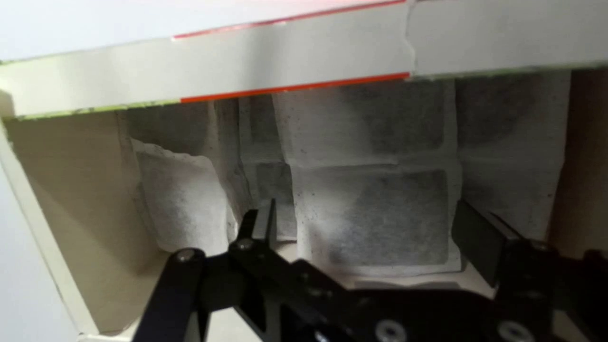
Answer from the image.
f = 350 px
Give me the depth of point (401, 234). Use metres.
About 0.177 metres from the camera.

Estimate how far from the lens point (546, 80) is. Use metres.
0.142 metres or so.

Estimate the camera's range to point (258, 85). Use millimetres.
103 millimetres.

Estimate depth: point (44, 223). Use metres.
Close to 0.136 metres.

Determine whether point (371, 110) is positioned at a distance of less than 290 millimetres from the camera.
Yes

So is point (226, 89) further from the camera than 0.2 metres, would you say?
No

